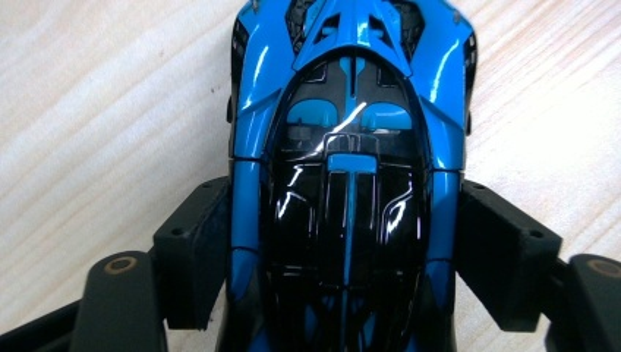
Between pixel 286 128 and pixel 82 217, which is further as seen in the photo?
pixel 82 217

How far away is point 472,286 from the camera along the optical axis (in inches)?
3.08

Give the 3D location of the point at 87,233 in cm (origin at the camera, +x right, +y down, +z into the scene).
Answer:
(-8.2, 2.1, 11.6)

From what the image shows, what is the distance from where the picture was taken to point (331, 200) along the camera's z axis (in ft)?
0.249

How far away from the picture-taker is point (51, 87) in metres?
0.116

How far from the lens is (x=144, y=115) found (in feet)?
0.375

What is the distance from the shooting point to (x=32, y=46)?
11.6cm

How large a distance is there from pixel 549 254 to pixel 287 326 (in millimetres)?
59

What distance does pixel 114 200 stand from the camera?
115 millimetres

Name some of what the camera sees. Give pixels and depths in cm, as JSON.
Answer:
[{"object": "blue toy car", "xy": [352, 147], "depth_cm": 7.8}]

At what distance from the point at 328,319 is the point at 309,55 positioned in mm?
65

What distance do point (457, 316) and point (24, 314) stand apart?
15.8 cm

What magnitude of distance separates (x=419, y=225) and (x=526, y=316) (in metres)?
0.029

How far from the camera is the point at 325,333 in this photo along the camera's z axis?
77 mm

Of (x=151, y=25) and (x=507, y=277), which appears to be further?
(x=151, y=25)

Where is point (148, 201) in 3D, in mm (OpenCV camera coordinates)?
(-59, 9, 115)

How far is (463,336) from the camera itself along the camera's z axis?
111 mm

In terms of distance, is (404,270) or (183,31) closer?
(404,270)
